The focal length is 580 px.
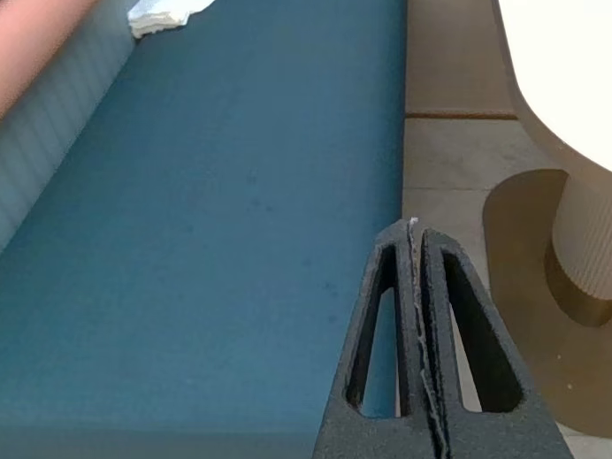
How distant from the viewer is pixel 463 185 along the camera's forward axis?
1.531 m

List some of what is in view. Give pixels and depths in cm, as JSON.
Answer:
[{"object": "table pedestal", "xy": [600, 249], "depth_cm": 101.7}]

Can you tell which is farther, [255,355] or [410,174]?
[410,174]

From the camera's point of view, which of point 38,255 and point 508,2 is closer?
point 508,2

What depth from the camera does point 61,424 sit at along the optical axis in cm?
58.2

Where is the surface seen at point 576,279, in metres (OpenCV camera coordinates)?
(0.538, 0.097, 1.108)

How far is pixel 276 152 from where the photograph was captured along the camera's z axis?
86.1 cm

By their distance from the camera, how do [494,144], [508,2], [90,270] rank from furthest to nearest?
[494,144]
[90,270]
[508,2]

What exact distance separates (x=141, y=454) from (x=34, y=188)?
1.391 ft

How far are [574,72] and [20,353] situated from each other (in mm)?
604

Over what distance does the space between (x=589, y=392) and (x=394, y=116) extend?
2.122ft

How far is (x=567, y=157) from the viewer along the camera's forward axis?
365 millimetres

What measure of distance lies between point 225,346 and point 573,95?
16.27 inches

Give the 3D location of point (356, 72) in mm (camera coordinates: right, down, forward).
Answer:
(89, -264, 998)

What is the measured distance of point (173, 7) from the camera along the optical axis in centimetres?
122.8

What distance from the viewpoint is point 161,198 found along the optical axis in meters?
0.811

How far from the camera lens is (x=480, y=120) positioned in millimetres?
1725

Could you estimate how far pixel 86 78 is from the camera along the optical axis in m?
0.999
